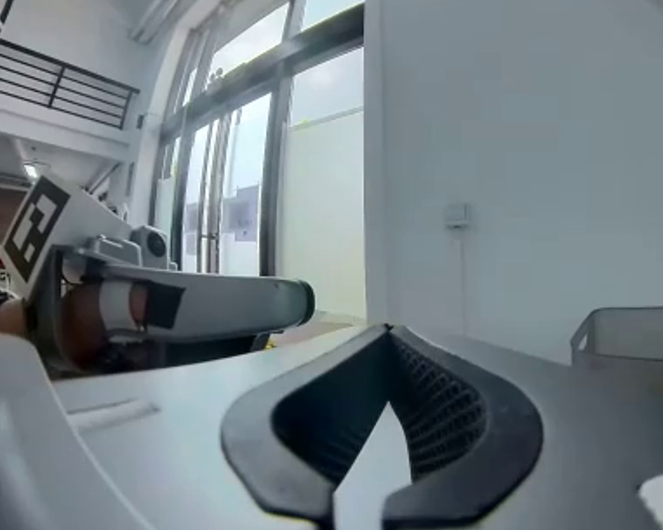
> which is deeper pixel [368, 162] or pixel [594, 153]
pixel [368, 162]
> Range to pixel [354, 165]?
roughly 57.9 inches
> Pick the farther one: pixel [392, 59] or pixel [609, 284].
pixel [392, 59]
